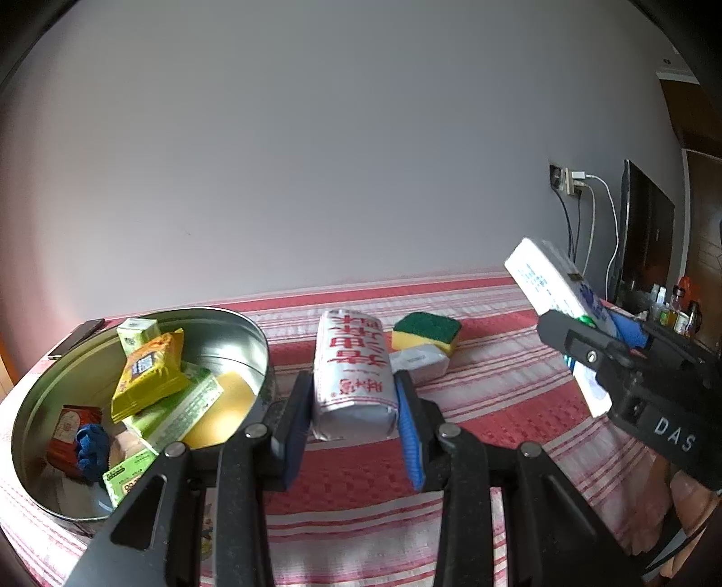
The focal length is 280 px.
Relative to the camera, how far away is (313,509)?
13.2 cm

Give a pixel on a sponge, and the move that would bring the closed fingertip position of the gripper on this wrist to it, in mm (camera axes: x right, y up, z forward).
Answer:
(427,330), offset (79, 12, 154)

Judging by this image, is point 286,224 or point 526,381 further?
point 286,224

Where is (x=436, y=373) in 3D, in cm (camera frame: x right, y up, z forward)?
(7.7, -6.1, 24.5)

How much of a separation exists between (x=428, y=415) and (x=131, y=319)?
0.28 metres

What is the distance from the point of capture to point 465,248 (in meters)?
0.56

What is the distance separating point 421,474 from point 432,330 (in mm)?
228

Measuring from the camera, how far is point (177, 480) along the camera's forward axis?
0.05 metres

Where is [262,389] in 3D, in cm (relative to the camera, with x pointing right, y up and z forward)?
(-5.0, -4.5, 14.5)

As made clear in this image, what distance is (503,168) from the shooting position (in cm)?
51.3

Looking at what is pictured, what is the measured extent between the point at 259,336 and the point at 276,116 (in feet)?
1.30

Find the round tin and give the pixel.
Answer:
(253,334)

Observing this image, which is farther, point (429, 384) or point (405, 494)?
point (429, 384)

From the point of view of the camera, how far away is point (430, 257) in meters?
0.55

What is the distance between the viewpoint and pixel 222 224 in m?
0.43

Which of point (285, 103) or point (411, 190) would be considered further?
point (411, 190)

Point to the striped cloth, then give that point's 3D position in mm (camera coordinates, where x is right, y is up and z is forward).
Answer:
[497,398], at (129, -80, 214)

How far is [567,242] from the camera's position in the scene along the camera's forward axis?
637 millimetres

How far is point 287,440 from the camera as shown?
2.90 inches

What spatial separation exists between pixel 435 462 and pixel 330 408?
0.04 metres
